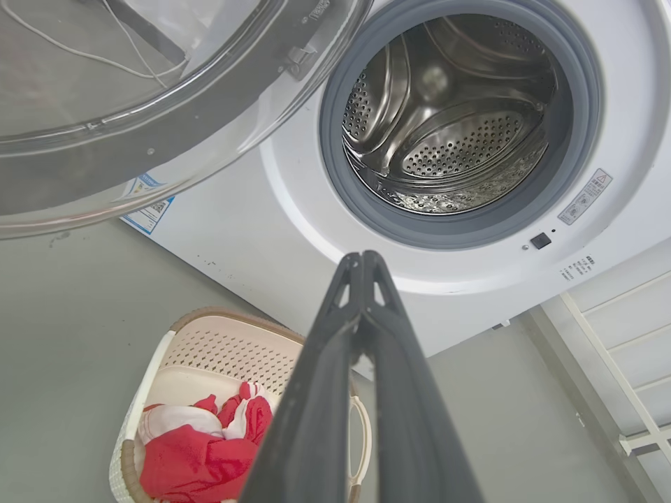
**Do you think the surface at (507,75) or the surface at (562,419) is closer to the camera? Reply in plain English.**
Of the surface at (507,75) and the surface at (562,419), nearest the camera position is the surface at (507,75).

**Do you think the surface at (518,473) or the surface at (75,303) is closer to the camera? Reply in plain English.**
Of the surface at (518,473) and the surface at (75,303), nearest the camera position is the surface at (75,303).

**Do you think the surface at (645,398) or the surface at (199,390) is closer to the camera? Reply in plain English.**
Of the surface at (645,398) and the surface at (199,390), nearest the camera position is the surface at (199,390).

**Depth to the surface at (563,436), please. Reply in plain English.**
The distance between the lens and the surface at (563,436) is 1246 millimeters.

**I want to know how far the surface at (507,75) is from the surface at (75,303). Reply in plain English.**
Between the surface at (507,75) and the surface at (75,303), the distance is 847 millimeters.

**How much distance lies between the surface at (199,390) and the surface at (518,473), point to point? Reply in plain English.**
The real-world distance between the surface at (199,390) and the surface at (518,473) is approximately 948 millimeters.

